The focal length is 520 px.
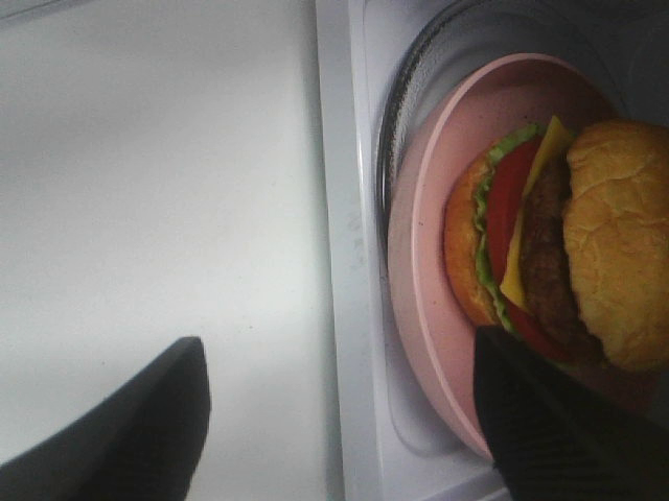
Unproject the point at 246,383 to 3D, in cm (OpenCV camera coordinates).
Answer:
(-4.0, 6.9, 23.8)

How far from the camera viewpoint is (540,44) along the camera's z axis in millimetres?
308

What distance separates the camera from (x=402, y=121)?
23.8 cm

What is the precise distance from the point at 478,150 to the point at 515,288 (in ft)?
0.259

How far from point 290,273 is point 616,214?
14.1cm

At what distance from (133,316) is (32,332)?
35 millimetres

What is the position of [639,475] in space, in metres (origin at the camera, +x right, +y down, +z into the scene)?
(0.037, 0.030, 0.064)

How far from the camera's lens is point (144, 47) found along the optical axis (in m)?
0.219

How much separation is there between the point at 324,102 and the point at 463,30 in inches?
3.32

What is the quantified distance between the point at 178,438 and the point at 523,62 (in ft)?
0.729

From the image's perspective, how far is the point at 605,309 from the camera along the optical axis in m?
0.185

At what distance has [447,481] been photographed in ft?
0.801

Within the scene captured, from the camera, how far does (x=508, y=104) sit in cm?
26.9

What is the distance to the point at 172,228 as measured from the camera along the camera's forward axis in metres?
0.222

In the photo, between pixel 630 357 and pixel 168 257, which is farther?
pixel 168 257

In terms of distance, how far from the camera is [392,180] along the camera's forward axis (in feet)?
0.751

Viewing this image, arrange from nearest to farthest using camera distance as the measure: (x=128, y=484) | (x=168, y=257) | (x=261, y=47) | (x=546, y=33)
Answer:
(x=128, y=484) < (x=168, y=257) < (x=261, y=47) < (x=546, y=33)

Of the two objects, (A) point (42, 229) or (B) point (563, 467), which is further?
(A) point (42, 229)

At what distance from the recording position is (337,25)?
0.234 metres

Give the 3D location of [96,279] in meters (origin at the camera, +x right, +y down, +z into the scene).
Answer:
(-0.093, 0.018, 0.205)

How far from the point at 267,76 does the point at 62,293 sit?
13.1 centimetres

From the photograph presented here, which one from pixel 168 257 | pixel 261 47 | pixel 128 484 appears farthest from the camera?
pixel 261 47

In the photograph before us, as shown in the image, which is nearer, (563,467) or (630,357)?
(563,467)
